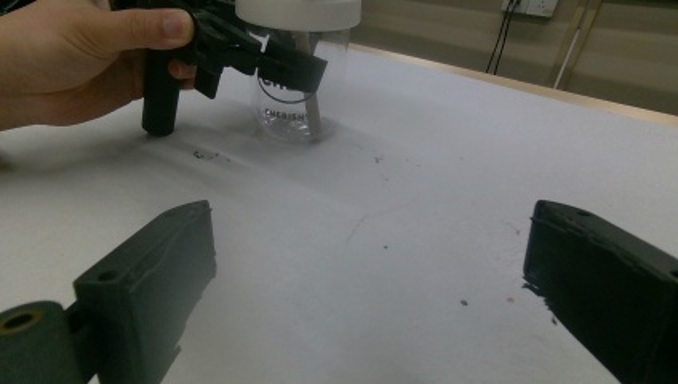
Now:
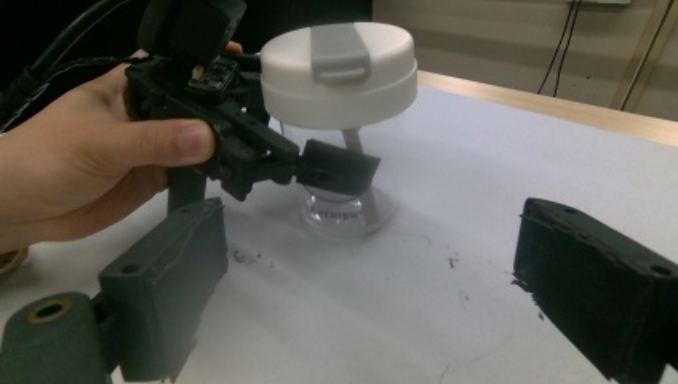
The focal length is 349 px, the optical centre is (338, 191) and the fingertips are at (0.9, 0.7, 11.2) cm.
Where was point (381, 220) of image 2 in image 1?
[323, 132]
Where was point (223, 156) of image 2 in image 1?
[200, 40]
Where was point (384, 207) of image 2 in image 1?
[326, 123]
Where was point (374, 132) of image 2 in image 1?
[324, 46]
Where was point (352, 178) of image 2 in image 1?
[304, 73]
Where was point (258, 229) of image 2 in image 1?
[217, 137]
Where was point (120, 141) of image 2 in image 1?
[112, 21]
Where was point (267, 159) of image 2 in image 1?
[236, 48]
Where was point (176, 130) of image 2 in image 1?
[161, 15]
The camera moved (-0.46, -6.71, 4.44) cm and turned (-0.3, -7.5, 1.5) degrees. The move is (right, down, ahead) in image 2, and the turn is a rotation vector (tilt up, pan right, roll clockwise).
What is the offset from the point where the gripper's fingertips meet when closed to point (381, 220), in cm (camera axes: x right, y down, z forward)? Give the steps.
Same point in image 1: (323, 132)
Lens distortion: small
With the camera's turn undone = (323, 132) rotated by (0.3, 7.5, -1.5) degrees = (367, 130)
Parallax in y = 130 − 220 = -90 px
Pixels from centre = 130 − 191 = -61 px
Depth = (focal length × move down − pixels from centre × move ahead) ÷ parallax = (349 × (-6.71) − (-61) × 4.44) ÷ (-90) = (-2341.79 − (-270.84)) ÷ (-90) = -2070.95 ÷ (-90) = 23.0 cm
Right of the camera = (x − centre x) × depth ÷ focal length = (381 − 338) × 23.0 ÷ 349 = 2.8 cm
Down from the camera = (y − centre y) × depth ÷ focal length = (220 − 191) × 23.0 ÷ 349 = 1.9 cm
From the fingertips = (right, down, depth) − fingertips = (2.8, 1.9, 23.0) − (0.9, 0.7, 11.2) = (1.9, 1.2, 11.8) cm
Would closing now pinch that exact spot? no
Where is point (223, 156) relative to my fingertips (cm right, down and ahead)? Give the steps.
Same point in image 1: (200, 40)
Lens distortion: small
With the camera's turn undone = (200, 40) rotated by (0.3, 7.5, -1.5) degrees = (247, 47)
Parallax in y = 47 − 156 = -109 px
Pixels from centre = 47 − 191 = -144 px
Depth = (focal length × move down − pixels from centre × move ahead) ÷ parallax = (349 × (-6.71) − (-144) × 4.44) ÷ (-109) = (-2341.79 − (-639.36)) ÷ (-109) = -1702.43 ÷ (-109) = 15.6 cm
Right of the camera = (x − centre x) × depth ÷ focal length = (223 − 338) × 15.6 ÷ 349 = -5.1 cm
Down from the camera = (y − centre y) × depth ÷ focal length = (156 − 191) × 15.6 ÷ 349 = -1.6 cm
From the fingertips = (right, down, depth) − fingertips = (-5.1, -1.6, 15.6) − (0.9, 0.7, 11.2) = (-6.0, -2.3, 4.4) cm
Would closing now pinch that exact spot? no
